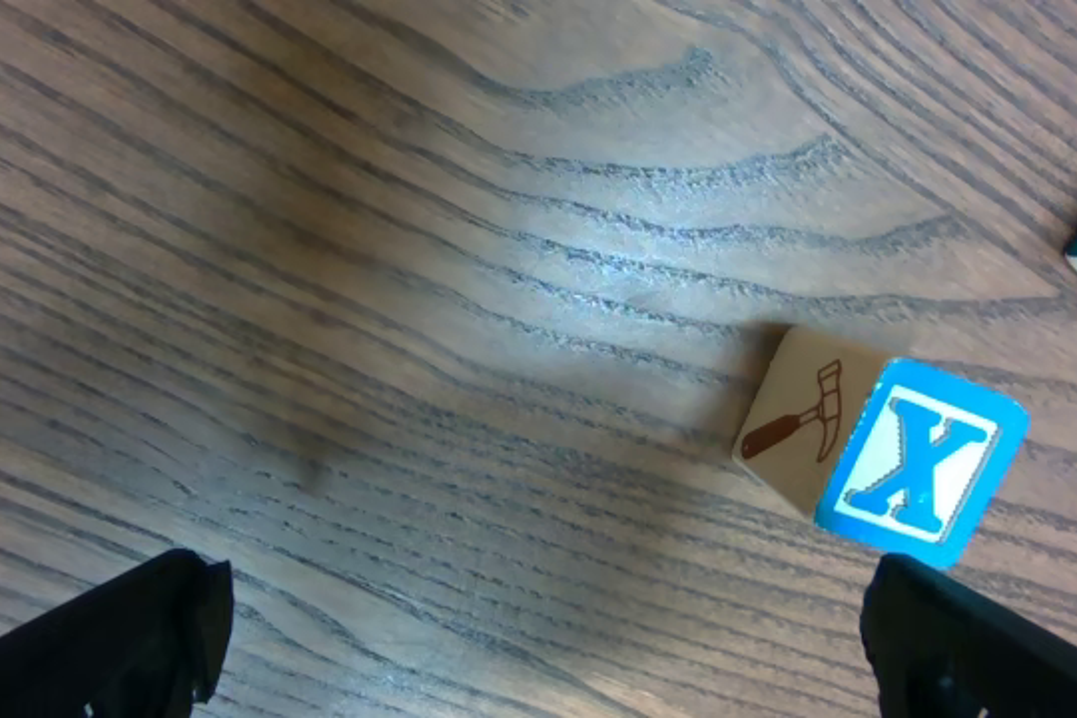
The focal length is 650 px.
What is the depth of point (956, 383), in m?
0.104
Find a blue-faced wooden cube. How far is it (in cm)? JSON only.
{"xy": [876, 437], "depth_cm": 10.4}
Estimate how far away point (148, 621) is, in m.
0.085
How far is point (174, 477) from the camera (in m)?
0.121
